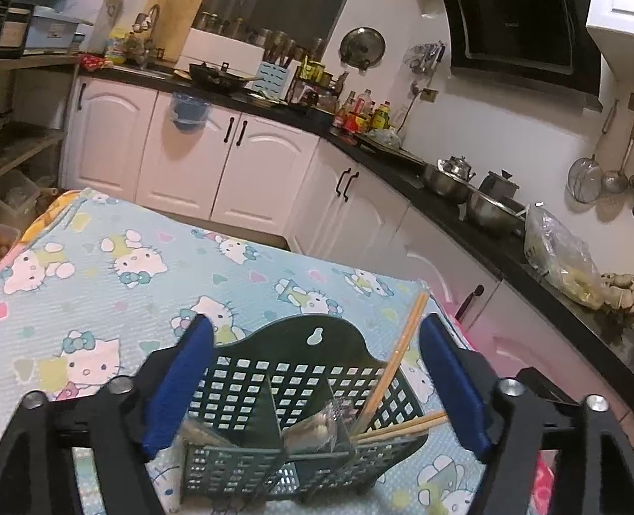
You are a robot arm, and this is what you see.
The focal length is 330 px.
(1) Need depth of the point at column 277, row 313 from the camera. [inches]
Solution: Around 18.3 in.
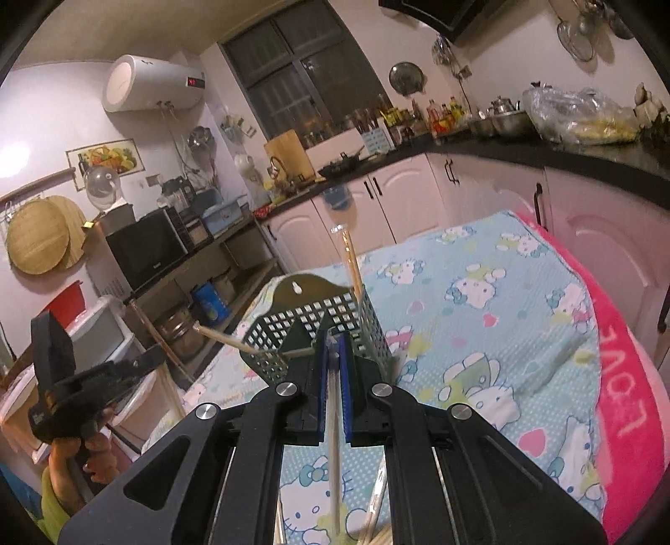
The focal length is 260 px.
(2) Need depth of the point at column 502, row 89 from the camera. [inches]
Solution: Around 35.4 in.
